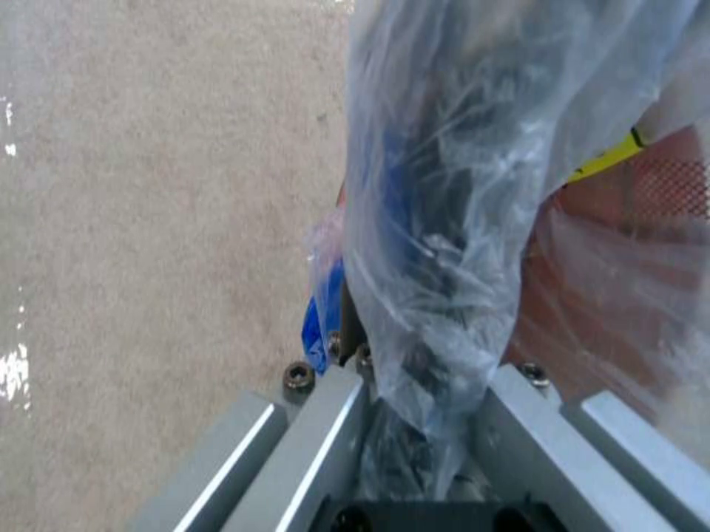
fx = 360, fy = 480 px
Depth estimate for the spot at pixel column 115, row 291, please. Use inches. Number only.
16.5
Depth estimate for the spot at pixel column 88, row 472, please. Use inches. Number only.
16.4
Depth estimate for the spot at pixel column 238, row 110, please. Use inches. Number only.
17.7
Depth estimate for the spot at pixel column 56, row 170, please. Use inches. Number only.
15.8
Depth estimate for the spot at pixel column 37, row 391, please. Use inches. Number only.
15.8
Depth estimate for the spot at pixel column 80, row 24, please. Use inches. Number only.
15.9
